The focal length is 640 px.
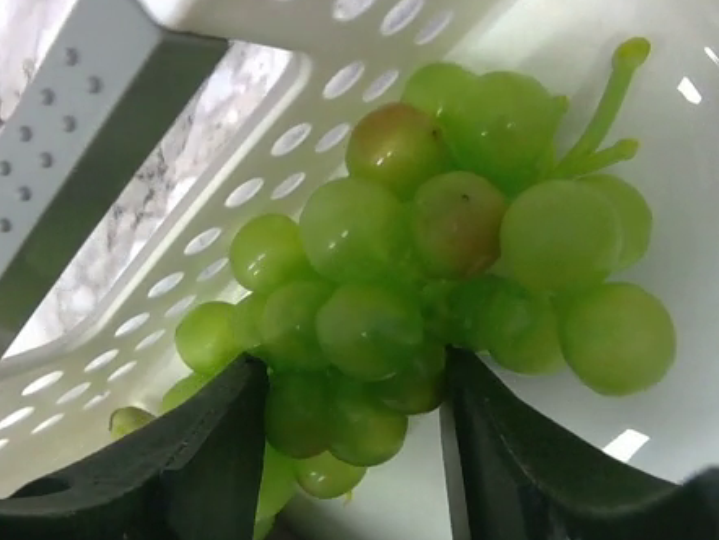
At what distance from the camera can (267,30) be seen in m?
0.09

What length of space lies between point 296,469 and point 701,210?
0.325 feet

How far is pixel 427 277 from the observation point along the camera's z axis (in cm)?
12.5

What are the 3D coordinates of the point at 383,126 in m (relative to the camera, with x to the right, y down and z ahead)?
(0.005, -0.028, 0.125)

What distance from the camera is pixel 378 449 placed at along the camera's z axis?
12.6 cm

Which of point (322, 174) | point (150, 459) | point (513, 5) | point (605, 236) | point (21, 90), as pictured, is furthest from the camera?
point (21, 90)

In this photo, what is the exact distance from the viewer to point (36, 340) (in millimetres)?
213

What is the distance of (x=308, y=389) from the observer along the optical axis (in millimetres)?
127

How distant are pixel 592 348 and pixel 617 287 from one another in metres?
0.01

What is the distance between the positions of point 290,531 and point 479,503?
0.10 meters

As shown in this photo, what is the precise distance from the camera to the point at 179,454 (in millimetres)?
87

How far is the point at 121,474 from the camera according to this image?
79 mm

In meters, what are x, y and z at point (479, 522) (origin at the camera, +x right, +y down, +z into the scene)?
(0.020, 0.043, 0.106)

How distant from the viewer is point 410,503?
0.551 ft

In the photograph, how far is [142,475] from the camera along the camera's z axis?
7.8 cm

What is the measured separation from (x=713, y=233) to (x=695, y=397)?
0.04m

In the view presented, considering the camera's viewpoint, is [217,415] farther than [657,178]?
No

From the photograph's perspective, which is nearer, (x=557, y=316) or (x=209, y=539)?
(x=209, y=539)

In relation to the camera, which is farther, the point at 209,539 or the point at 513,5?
the point at 513,5

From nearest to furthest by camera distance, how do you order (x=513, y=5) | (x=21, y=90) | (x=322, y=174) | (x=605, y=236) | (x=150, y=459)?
1. (x=150, y=459)
2. (x=605, y=236)
3. (x=513, y=5)
4. (x=322, y=174)
5. (x=21, y=90)

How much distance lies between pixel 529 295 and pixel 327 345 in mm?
39

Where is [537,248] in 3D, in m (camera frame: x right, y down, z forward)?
(0.031, -0.004, 0.109)
